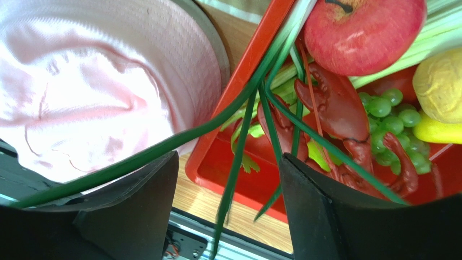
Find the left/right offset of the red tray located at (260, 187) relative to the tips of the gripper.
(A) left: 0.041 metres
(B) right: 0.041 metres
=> B
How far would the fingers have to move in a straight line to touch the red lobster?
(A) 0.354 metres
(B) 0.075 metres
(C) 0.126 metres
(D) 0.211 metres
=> C
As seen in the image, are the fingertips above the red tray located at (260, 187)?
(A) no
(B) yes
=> B
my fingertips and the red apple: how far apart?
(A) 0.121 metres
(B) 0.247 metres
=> A
